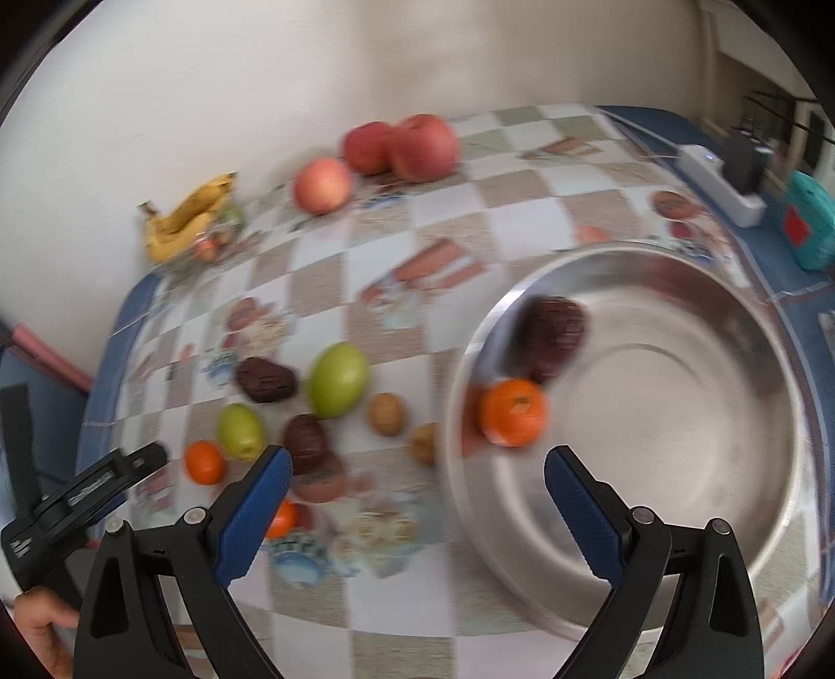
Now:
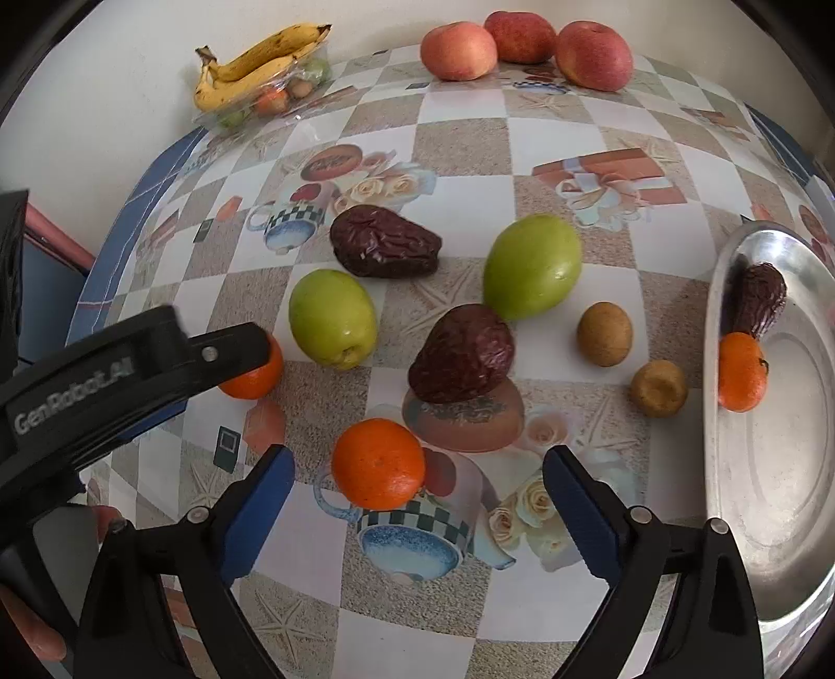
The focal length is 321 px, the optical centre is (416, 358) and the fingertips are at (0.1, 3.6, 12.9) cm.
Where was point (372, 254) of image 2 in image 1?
[255, 390]
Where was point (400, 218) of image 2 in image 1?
[267, 363]
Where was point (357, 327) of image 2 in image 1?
[248, 437]
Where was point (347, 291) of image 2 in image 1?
[240, 416]
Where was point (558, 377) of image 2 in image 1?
[367, 448]
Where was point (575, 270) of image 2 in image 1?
[362, 375]
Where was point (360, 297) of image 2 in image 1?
[249, 419]
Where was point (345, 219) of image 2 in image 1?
[238, 370]
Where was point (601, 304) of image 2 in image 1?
[376, 396]
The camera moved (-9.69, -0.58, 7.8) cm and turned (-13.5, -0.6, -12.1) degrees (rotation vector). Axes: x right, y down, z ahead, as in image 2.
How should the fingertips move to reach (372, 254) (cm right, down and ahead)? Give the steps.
In image 1: (255, 390)
Lens distortion: too large to triangulate
Depth by eye: about 14.0 cm
Right of the camera: about -2.0 cm
Down from the camera: about -4.8 cm
From the fingertips = (right, down, depth) - fingertips = (-2.0, -4.8, 14.0) - (0.1, 3.6, 12.9) = (-2.1, -8.4, 1.1) cm
Is that point where the fingertips would close? no
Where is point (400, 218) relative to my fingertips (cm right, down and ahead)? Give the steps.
In image 1: (267, 363)
Lens distortion: too large to triangulate
Depth by eye: about 14.4 cm
Right of the camera: about -0.8 cm
Down from the camera: about -6.7 cm
From the fingertips = (right, down, depth) - fingertips = (-0.8, -6.7, 14.4) - (0.1, 3.6, 12.9) = (-0.9, -10.3, 1.5) cm
Is that point where the fingertips would close? no
